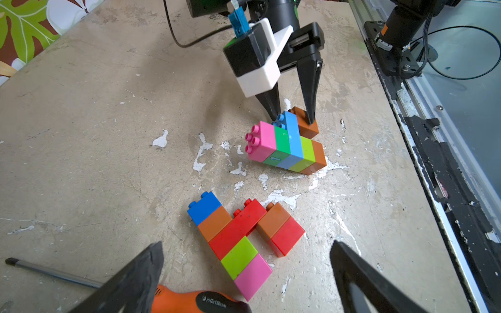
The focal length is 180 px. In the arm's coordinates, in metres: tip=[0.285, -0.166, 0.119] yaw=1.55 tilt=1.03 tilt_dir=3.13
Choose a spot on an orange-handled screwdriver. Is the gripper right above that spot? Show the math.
Orange-handled screwdriver: pixel (169, 301)
Spot straight below the gripper: (249, 260)
Offset right in the image: about -0.070 m
Offset up in the image: about -0.029 m
Image right, in the arm's axes = (cos(yaw), sin(yaw)) = (cos(1.55), sin(1.55)) = (0.021, 1.000)
Image up, in the arm's axes = (-sin(yaw), cos(yaw)) = (-1.000, 0.021)
Move = offset right * image right + offset up * image up = -0.070 * (0.021, 1.000) + (-0.029) * (-1.000, 0.021) = (0.028, -0.071) m
Goal = tip + move = (0.285, -0.166) + (0.028, -0.071) = (0.313, -0.237) m
Length of the move = sqrt(0.028^2 + (-0.071)^2) = 0.076 m
Lined up (within 0.02 m)? 0.076 >= 0.02, so no
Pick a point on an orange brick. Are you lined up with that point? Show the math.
Orange brick: pixel (218, 220)
Spot straight below the gripper: (249, 260)
Offset right in the image: about -0.032 m
Offset up in the image: about 0.033 m
Image right, in the arm's axes = (cos(yaw), sin(yaw)) = (cos(1.55), sin(1.55)) = (0.021, 1.000)
Image up, in the arm's axes = (-sin(yaw), cos(yaw)) = (-1.000, 0.021)
Move = offset right * image right + offset up * image up = -0.032 * (0.021, 1.000) + 0.033 * (-1.000, 0.021) = (-0.034, -0.031) m
Goal = tip + move = (0.285, -0.166) + (-0.034, -0.031) = (0.251, -0.197) m
Length of the move = sqrt((-0.034)^2 + (-0.031)^2) = 0.046 m
Lined up (within 0.02 m)? 0.046 >= 0.02, so no
